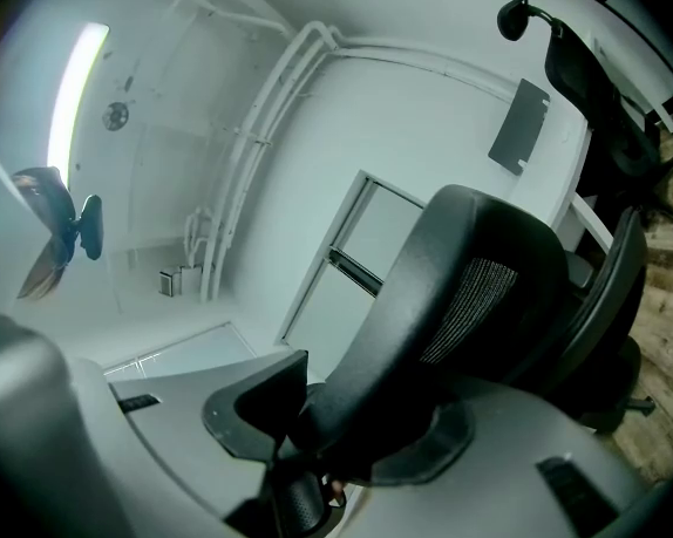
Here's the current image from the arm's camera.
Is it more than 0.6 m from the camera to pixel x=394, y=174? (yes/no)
yes
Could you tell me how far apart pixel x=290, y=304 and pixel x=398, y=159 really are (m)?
about 1.446 m
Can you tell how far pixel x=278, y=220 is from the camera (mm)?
about 1451 mm
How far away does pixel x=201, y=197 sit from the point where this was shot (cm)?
about 145.1 cm
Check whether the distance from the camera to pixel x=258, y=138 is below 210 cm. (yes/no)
yes
